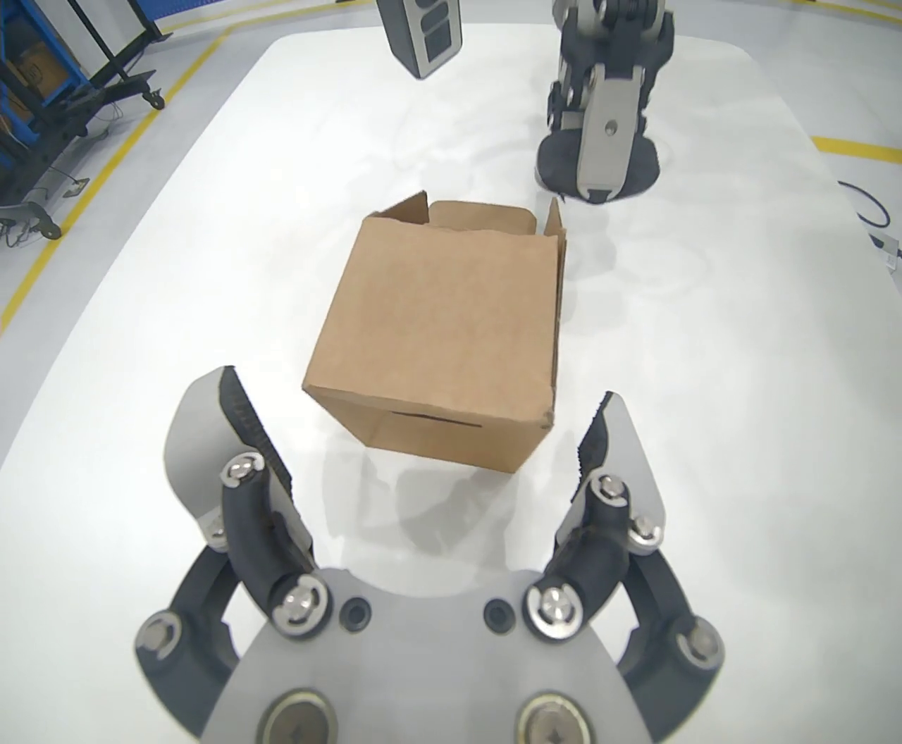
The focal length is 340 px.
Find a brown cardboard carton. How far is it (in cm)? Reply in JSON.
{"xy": [437, 349], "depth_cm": 11.2}
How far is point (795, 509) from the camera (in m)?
0.151
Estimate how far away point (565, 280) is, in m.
0.218
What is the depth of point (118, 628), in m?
0.149
